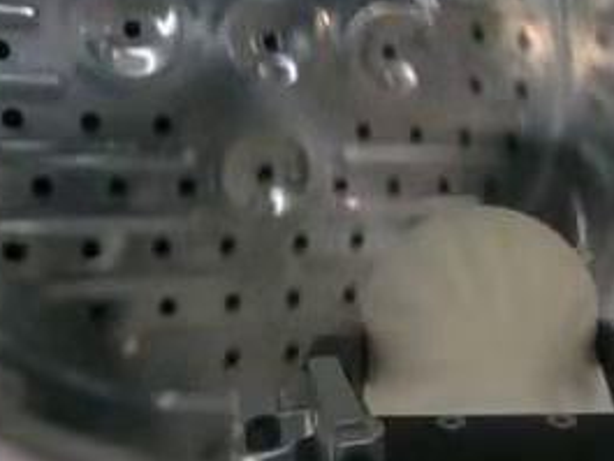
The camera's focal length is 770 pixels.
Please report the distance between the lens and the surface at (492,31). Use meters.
0.346 m
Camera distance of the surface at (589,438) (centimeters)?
15.4 cm
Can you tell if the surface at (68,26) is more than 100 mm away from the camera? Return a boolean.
true
